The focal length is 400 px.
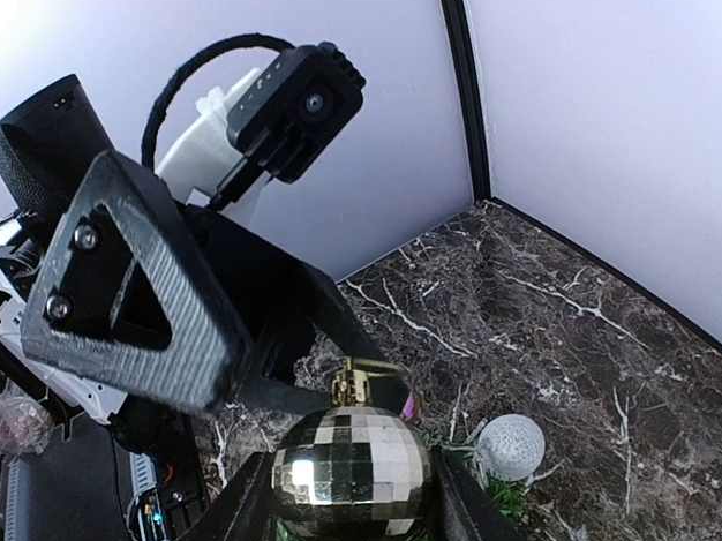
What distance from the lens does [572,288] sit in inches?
22.49

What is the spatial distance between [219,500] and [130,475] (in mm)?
613

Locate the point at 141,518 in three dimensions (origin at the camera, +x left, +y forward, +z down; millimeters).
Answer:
(320, 439, 366)

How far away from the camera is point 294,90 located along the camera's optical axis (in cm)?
13.2

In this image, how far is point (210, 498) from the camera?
17.93 inches

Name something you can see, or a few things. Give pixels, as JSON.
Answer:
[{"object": "mirror bauble", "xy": [353, 471]}]

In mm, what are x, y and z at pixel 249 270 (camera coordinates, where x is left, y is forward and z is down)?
(44, 154, 0)

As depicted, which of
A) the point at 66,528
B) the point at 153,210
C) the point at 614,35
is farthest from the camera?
the point at 66,528

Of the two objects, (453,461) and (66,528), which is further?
(66,528)

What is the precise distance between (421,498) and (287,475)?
28 mm

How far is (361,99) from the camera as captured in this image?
15.0cm

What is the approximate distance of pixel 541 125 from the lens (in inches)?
23.72

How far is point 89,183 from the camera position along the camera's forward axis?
3.64 inches

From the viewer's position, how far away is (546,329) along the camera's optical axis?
532 millimetres

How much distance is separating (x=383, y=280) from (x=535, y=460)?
0.488 m

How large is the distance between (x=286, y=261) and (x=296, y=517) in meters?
0.112

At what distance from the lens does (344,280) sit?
0.727 meters

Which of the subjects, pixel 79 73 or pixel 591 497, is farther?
pixel 79 73
